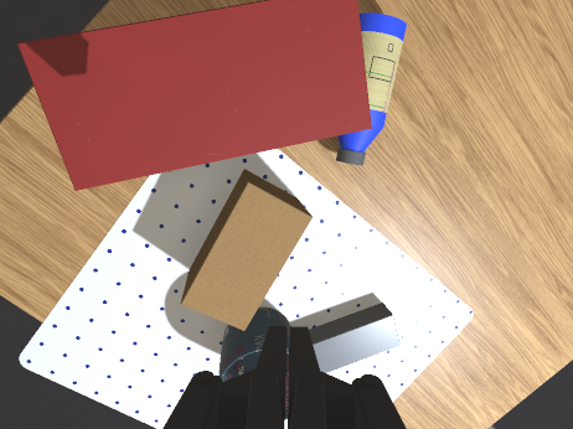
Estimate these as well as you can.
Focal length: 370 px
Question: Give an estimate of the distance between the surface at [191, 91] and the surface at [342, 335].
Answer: 34 cm.

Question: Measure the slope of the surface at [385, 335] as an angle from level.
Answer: 0°.

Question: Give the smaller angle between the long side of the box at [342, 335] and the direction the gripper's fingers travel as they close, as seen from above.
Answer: 19°.

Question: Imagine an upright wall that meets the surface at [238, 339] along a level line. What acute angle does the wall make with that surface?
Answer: 2°.

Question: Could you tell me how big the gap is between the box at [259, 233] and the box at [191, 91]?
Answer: 3 cm.

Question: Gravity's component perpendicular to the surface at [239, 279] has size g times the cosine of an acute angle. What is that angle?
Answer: 0°.

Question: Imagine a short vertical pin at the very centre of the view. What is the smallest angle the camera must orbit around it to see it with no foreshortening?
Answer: 73°.

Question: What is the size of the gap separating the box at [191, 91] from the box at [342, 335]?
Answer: 24 cm.

